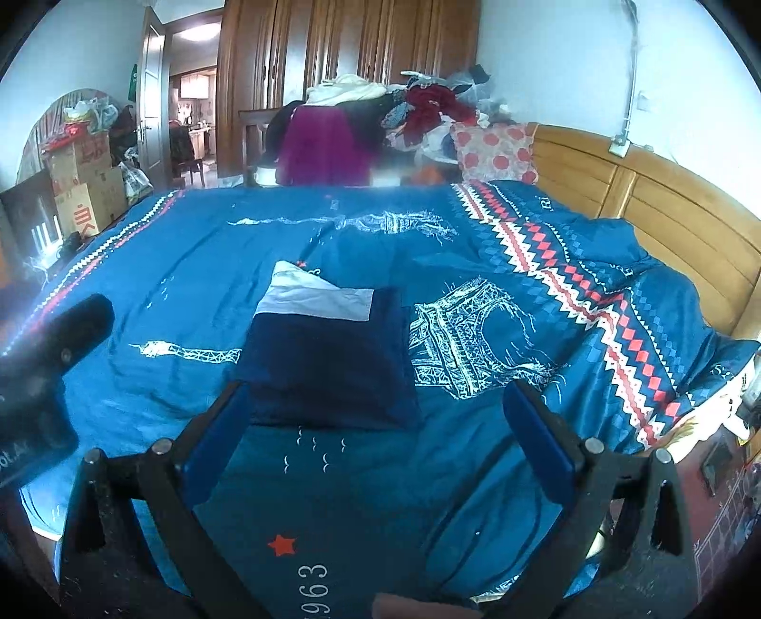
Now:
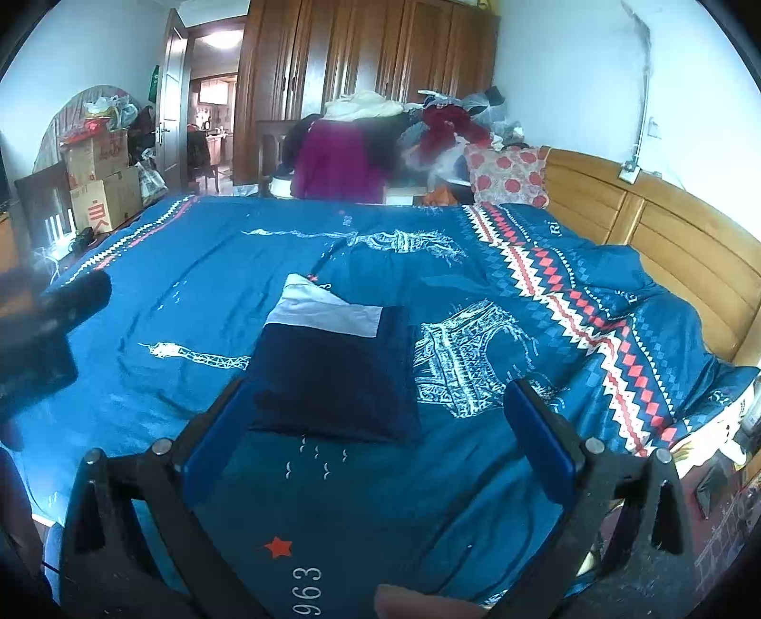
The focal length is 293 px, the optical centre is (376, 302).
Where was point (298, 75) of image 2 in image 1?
[278, 63]
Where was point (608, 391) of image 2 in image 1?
[609, 366]
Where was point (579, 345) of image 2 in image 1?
[577, 321]
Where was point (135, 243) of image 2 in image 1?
[121, 243]
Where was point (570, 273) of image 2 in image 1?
[564, 247]
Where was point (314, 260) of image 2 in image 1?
[302, 246]
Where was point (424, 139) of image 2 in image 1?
[409, 120]
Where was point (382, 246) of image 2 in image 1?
[371, 228]
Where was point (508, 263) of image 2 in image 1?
[500, 239]
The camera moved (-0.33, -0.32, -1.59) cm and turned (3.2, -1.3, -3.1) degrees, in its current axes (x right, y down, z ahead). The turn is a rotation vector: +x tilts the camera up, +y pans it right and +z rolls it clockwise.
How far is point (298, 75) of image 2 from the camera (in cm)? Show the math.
In image 1: (278, 63)
Lens distortion: too large to triangulate
Estimated depth ≈ 163.4 cm
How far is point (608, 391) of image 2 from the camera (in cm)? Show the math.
In image 1: (609, 366)
Lens distortion: too large to triangulate
Estimated depth ≈ 40.2 cm
